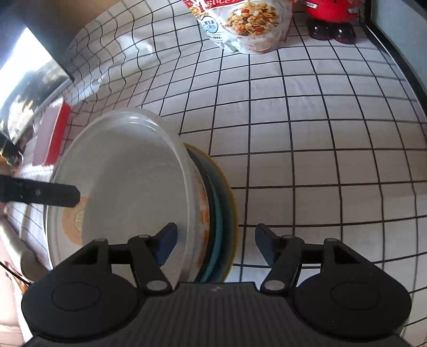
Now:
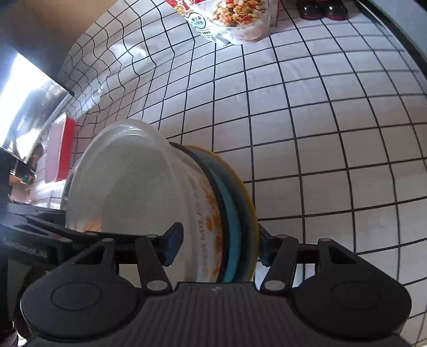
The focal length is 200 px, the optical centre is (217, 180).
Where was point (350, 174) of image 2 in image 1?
[341, 190]
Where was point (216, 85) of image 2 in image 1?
[220, 90]
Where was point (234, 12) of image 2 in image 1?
[247, 22]
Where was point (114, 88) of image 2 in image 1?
[115, 79]
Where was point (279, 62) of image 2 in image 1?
[284, 76]
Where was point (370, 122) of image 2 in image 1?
[365, 144]
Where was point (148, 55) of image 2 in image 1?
[154, 51]
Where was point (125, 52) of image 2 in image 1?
[132, 45]
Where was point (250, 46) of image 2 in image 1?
[257, 57]
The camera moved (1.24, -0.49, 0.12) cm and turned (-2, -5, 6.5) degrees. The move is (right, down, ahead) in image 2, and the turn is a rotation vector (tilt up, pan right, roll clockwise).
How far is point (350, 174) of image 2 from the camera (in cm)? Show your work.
Same point in image 1: (341, 190)
Lens distortion: too large to triangulate
Estimated depth ≈ 15.6 cm
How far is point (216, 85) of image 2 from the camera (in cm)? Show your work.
Same point in image 1: (220, 90)
Lens distortion: too large to triangulate
Estimated depth ≈ 26.2 cm
